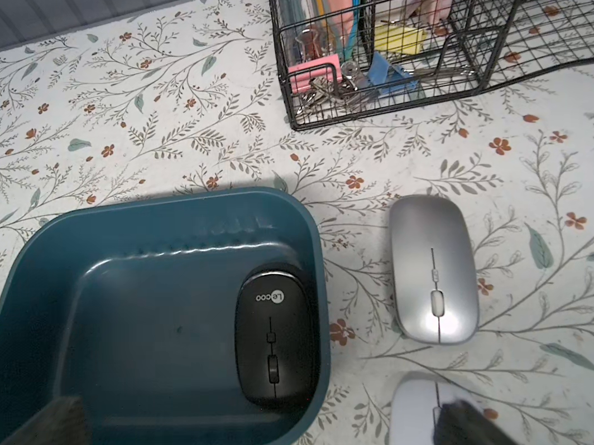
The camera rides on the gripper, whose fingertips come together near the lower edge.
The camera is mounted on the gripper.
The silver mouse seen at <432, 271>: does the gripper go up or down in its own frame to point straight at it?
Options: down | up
down
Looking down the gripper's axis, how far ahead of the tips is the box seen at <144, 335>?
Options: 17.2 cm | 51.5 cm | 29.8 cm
17.2 cm
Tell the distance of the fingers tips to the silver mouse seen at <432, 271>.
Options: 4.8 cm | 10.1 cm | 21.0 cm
21.0 cm
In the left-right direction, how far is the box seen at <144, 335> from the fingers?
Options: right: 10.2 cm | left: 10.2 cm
left: 10.2 cm
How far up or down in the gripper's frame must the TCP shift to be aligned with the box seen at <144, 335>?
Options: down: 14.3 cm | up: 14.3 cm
down: 14.3 cm
